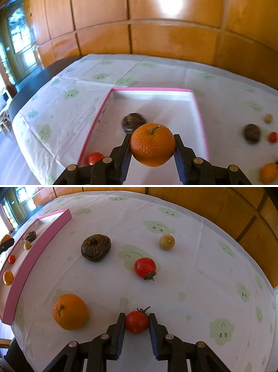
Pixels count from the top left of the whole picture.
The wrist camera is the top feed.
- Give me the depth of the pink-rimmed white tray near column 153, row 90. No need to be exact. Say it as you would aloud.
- Twenty-seven centimetres.
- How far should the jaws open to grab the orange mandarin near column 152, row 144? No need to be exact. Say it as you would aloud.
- Four centimetres.
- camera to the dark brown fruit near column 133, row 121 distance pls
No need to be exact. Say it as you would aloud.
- Twenty centimetres.
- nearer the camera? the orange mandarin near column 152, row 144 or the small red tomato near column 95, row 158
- The orange mandarin.
